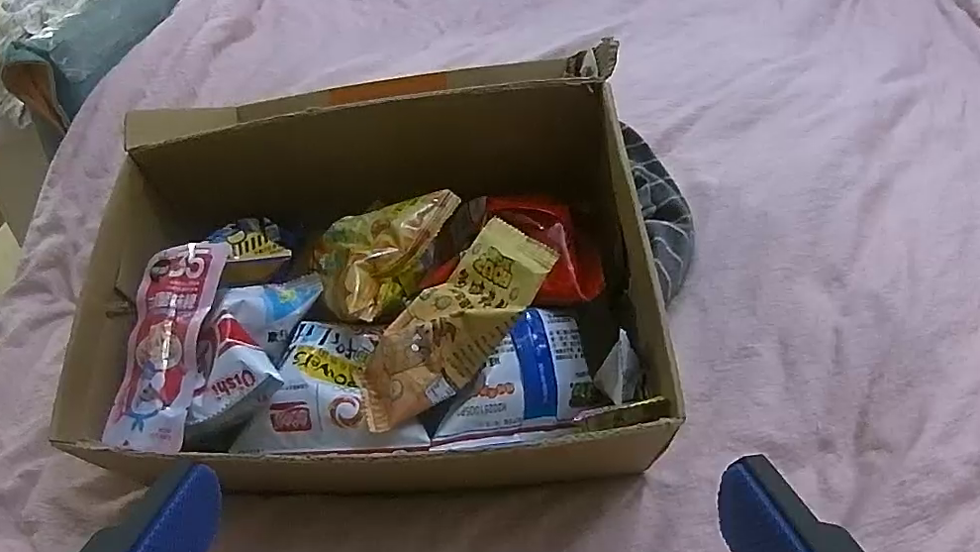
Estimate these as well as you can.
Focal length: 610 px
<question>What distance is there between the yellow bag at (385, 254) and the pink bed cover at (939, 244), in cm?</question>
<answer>~39.5 cm.</answer>
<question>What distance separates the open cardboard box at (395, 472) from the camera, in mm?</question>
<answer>~241 mm.</answer>
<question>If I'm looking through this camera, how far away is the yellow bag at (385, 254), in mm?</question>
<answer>~302 mm.</answer>
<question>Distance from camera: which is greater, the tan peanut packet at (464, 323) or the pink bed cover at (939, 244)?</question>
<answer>The pink bed cover.</answer>
